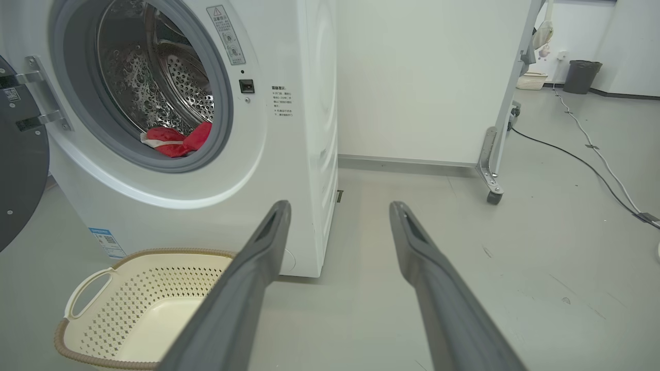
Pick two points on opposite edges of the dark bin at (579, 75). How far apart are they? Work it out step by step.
Real span ≈ 24.3 cm
Endpoints: (567, 73), (593, 79)
Span in pixels = √((593 − 567)² + (79 − 73)²) = 27 px
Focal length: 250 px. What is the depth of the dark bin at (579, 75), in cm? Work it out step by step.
Distance = focal length × real span ÷ span in pixels = 250 × 24.3 ÷ 27 = 225.0 cm
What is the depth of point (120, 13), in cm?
46.7
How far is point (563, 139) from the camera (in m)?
1.339
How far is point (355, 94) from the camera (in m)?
0.892
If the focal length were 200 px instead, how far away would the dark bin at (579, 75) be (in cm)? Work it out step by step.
Distance = focal length × real span ÷ span in pixels = 200 × 24.3 ÷ 27 = 180.0 cm
